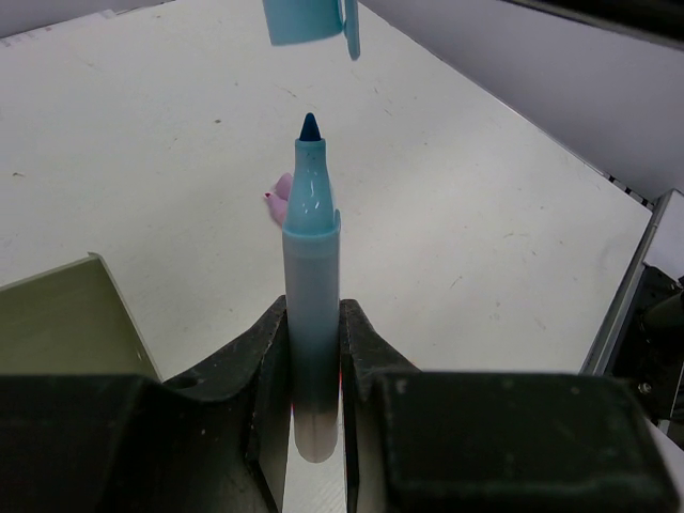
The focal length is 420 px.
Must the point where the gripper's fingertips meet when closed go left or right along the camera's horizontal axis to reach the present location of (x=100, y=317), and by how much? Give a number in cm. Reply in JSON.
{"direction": "left", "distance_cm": 15.5}

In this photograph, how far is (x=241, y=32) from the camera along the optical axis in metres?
0.584

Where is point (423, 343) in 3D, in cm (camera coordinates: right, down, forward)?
(8.7, 8.0, 40.5)

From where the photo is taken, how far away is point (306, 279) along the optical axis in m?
0.105

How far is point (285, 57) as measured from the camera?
1.902 ft

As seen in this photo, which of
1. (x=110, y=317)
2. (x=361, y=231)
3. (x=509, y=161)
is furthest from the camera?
(x=509, y=161)

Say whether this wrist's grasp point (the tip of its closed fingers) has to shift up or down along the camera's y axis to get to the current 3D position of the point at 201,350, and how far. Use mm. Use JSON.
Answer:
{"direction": "down", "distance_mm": 58}

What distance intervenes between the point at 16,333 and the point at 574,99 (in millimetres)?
743

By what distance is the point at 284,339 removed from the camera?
0.395 feet

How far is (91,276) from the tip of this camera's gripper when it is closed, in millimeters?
202

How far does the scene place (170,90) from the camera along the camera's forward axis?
49.5 cm

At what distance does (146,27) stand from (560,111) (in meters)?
0.620

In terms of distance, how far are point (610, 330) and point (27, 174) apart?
2.053ft

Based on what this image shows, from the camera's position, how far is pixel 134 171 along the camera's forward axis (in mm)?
425

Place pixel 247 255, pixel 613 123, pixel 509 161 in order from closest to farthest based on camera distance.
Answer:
pixel 247 255, pixel 509 161, pixel 613 123

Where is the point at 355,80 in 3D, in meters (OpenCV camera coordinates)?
(0.030, -0.254, 0.591)

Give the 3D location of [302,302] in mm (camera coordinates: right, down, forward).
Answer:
(-8, 11, 109)

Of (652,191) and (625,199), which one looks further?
(652,191)

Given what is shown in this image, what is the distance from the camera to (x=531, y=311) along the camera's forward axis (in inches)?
18.00

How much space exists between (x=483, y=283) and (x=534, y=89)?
1.296 ft

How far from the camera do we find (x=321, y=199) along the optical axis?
3.90 inches

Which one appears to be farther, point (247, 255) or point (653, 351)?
point (653, 351)

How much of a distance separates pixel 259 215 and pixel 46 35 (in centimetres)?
35.0

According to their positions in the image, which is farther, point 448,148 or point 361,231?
point 448,148

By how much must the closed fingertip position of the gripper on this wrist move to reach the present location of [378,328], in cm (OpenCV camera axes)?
(4.8, 4.8, 25.2)

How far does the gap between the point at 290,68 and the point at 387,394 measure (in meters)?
0.600

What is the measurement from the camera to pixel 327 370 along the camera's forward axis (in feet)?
0.397
